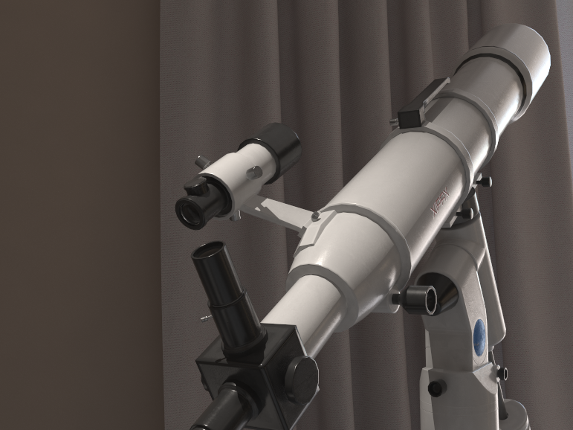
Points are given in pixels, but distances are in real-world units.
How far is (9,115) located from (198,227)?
0.94 m

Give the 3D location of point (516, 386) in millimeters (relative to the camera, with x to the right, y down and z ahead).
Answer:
(470, 353, 1314)

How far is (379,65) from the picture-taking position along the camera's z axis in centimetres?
132

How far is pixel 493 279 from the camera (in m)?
0.77

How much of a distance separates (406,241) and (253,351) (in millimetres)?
173

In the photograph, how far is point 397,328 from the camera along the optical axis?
128 centimetres

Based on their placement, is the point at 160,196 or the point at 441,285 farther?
the point at 160,196

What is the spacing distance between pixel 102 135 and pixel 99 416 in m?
0.54

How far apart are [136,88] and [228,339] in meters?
1.04

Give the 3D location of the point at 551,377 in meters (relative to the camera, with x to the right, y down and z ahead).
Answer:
(0.55, 0.34, 1.33)

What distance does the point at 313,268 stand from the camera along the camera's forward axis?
51cm

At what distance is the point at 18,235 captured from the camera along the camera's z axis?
1.31m

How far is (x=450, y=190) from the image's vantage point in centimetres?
62

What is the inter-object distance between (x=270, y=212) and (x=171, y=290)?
2.51 feet

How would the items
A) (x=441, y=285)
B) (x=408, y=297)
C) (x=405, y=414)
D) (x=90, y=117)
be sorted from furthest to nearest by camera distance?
(x=90, y=117) > (x=405, y=414) > (x=441, y=285) > (x=408, y=297)

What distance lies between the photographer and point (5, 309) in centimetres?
130

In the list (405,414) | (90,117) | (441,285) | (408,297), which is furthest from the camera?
(90,117)

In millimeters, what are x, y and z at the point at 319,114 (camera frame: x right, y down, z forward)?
(67, -199, 1297)

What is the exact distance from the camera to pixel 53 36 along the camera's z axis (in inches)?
52.8

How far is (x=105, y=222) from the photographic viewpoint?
1.35 m

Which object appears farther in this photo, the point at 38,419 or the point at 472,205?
the point at 38,419

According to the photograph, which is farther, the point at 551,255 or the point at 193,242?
the point at 551,255

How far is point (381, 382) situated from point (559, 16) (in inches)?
37.9
